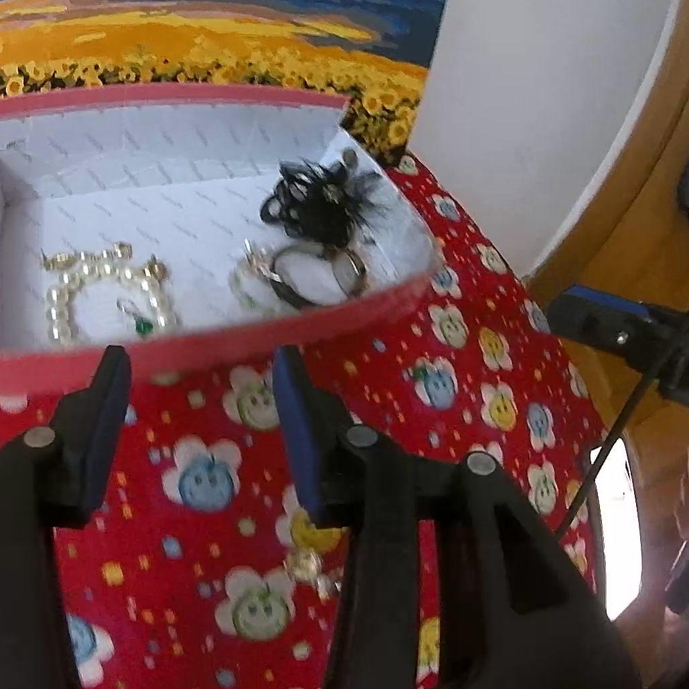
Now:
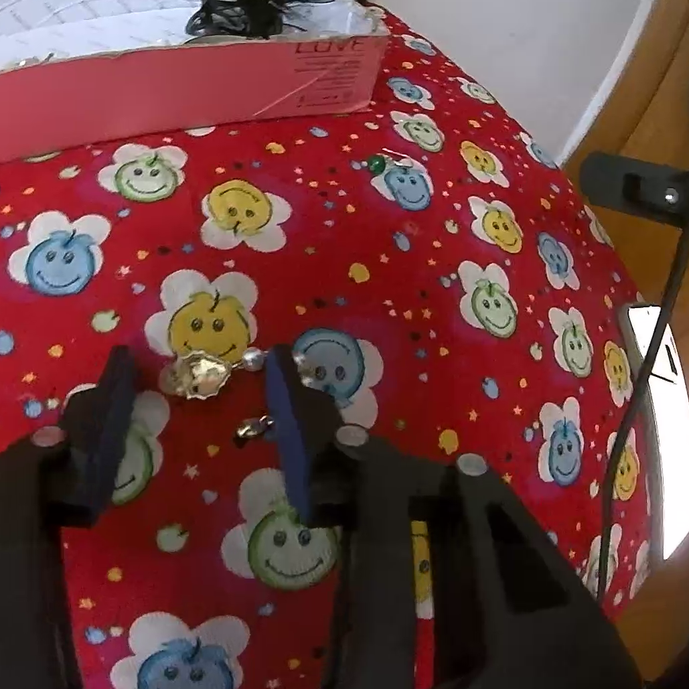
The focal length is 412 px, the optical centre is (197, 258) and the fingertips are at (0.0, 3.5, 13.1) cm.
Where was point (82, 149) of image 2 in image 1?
[202, 374]
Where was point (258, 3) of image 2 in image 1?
[332, 207]
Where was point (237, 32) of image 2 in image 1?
[312, 233]
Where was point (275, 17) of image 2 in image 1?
[346, 223]
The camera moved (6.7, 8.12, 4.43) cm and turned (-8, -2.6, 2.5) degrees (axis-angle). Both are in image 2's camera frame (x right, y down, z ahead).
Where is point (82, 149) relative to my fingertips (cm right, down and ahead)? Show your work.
Same point in image 1: (202, 374)
Lens distortion: small
With the camera's turn undone = (202, 374) rotated by (8, 2.6, -2.5) degrees = (224, 313)
Shift in y = 313 - 149 = 164 px
Pixels from centre = 313 - 258 = 55 px
Depth = (focal length × move down - pixels from centre × move ahead) / shift = (412 × 8.12 - 55 × 4.43) / 164 = (3345.44 - 243.65) / 164 = 3101.79 / 164 = 18.9 cm
Right of the camera ≈ -5.6 cm
Down from the camera ≈ -5.3 cm
From the fingertips = (right, down, depth) - fingertips = (-5.6, -5.3, 18.9) - (0.0, 3.5, 13.1) = (-5.6, -8.8, 5.8) cm
Is that point where the fingertips would close? no
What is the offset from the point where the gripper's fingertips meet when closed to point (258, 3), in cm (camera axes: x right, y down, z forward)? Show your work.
Same point in image 1: (332, 207)
Lens distortion: too large to triangulate
Depth by eye ≈ 21.7 cm
Right of the camera ≈ 3.8 cm
Down from the camera ≈ -15.7 cm
From the fingertips = (right, down, depth) - fingertips = (3.8, -15.7, 21.7) - (0.0, 3.5, 13.1) = (3.8, -19.2, 8.6) cm
Is that point where the fingertips would close? no
